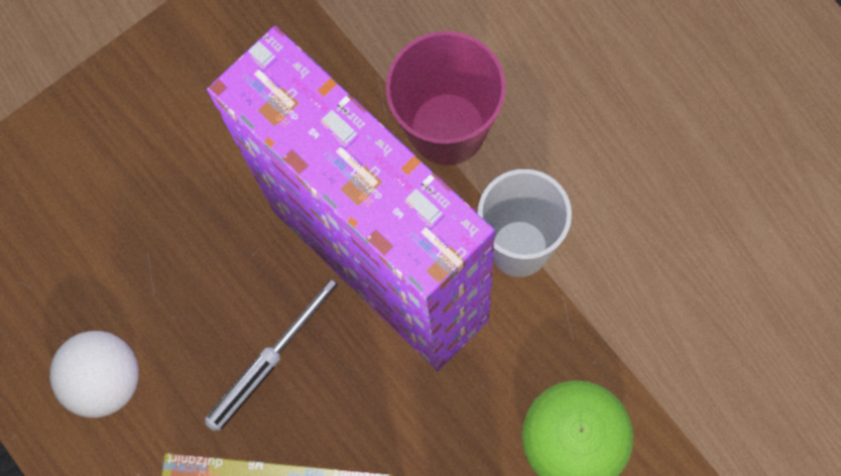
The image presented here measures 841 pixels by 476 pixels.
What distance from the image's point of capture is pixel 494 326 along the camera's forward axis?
1033 mm

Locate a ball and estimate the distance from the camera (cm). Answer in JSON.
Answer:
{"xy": [93, 374], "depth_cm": 96.9}

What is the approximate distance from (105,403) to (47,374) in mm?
86

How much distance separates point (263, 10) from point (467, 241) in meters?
0.431

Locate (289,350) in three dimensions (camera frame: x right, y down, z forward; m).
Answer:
(-0.105, 0.090, 1.034)

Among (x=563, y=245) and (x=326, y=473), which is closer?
(x=326, y=473)

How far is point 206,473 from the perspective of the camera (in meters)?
0.801

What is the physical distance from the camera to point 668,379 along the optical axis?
101.8 cm

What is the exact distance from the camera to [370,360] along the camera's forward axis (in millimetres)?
1030

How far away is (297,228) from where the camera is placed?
1.019 m

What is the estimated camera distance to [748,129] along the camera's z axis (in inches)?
42.02

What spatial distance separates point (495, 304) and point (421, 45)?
0.215 meters

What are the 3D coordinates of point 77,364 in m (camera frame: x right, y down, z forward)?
(-0.257, 0.095, 0.970)

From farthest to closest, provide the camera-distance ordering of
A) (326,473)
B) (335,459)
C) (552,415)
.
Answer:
(335,459), (552,415), (326,473)

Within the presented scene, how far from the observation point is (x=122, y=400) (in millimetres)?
989

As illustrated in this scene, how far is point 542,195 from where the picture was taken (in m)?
0.985

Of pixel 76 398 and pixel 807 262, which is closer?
pixel 76 398

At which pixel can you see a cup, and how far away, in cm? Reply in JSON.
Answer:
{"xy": [525, 219], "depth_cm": 104.3}

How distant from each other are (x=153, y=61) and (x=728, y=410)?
1.822 feet
